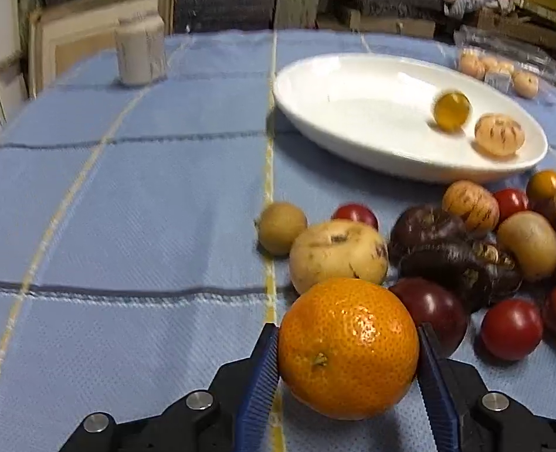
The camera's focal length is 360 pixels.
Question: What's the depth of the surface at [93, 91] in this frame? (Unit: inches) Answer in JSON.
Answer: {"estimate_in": 16.0}

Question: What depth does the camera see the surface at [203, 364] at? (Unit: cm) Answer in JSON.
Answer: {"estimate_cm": 15.2}

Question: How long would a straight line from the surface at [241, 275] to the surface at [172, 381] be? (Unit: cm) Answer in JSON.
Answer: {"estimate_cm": 6.8}

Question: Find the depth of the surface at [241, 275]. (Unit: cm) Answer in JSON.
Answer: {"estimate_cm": 19.1}

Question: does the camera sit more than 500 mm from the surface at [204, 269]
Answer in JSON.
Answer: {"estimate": false}

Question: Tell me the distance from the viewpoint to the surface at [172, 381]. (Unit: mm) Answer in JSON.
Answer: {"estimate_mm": 146}

